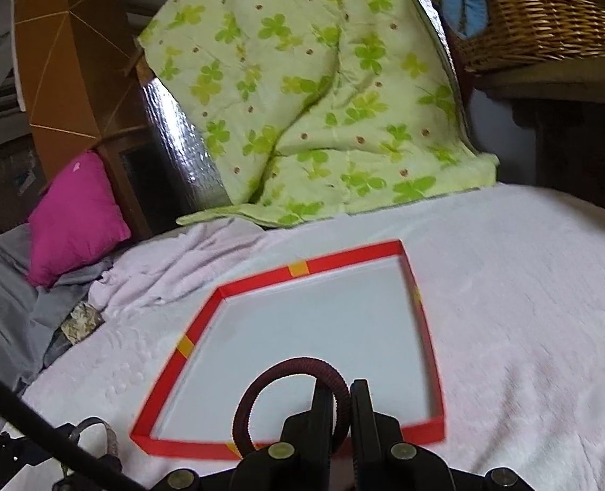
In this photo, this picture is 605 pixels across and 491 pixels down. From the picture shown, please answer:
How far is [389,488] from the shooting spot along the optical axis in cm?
5.8

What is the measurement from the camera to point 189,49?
2.887 ft

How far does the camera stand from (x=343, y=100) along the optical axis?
0.846m

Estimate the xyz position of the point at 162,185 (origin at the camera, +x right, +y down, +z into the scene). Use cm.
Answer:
(-51.4, -23.4, 111.5)

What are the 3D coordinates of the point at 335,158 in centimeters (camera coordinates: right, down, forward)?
(8.1, -22.6, 81.7)

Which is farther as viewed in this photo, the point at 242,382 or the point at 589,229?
the point at 589,229

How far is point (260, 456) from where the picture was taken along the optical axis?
6.8 centimetres

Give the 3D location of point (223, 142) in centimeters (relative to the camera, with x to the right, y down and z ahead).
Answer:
(-24.6, -32.3, 95.0)

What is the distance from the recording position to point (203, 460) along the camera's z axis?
0.706ft

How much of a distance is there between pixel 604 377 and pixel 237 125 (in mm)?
983

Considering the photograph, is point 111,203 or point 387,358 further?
point 111,203

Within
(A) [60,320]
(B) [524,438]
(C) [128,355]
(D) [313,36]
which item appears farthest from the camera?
(D) [313,36]

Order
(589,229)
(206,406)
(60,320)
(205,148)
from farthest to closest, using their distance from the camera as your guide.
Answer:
(205,148), (60,320), (589,229), (206,406)

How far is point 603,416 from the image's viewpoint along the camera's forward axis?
0.123 metres

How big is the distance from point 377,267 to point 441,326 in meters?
0.133

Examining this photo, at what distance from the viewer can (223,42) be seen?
85.7 cm

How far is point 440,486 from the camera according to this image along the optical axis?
0.051 meters

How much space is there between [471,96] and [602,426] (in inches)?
37.86

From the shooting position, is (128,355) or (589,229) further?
(128,355)

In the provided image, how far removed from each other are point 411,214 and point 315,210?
230 millimetres

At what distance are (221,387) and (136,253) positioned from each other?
1.997 ft

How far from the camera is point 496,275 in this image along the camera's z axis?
0.309 m

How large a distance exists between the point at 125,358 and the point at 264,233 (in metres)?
0.379
